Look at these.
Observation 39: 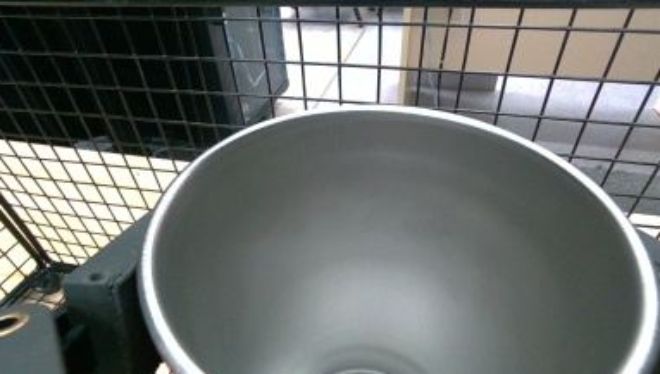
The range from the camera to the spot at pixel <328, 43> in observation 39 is 2.5 meters.
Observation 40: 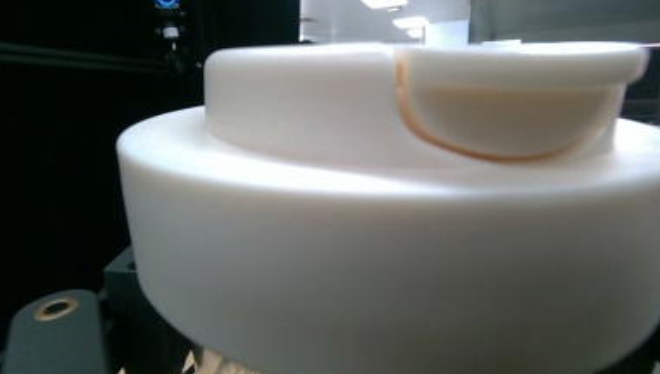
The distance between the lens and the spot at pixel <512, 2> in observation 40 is 2.5 meters.
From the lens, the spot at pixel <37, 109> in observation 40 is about 0.9 meters away.
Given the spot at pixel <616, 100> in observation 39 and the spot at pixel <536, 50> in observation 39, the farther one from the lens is the spot at pixel <616, 100> in observation 39.
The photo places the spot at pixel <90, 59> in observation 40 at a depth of 1.0 meters.
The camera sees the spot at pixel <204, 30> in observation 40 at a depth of 1.2 meters.
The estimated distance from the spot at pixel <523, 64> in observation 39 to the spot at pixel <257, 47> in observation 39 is 1.0 meters.
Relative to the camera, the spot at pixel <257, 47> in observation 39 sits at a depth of 1.6 meters.
